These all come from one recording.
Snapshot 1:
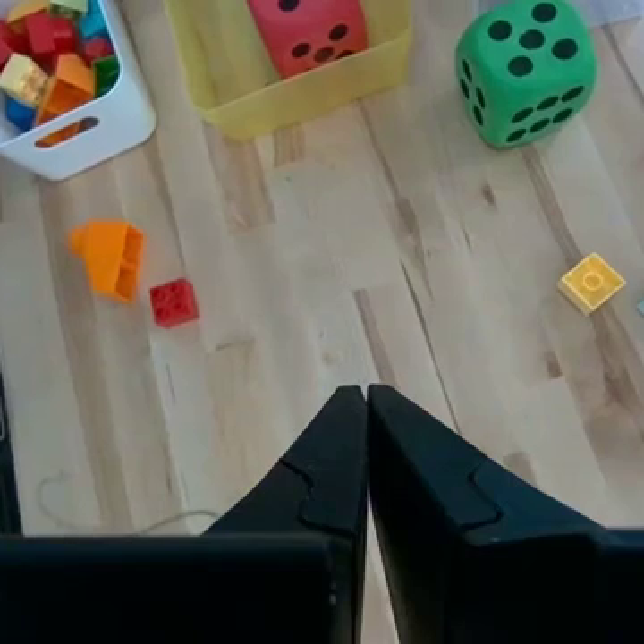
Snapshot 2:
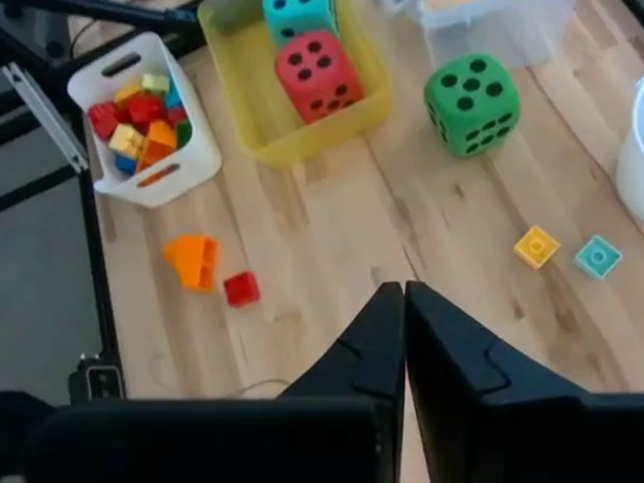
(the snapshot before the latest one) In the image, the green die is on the right.
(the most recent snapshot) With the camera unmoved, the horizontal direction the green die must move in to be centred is left.
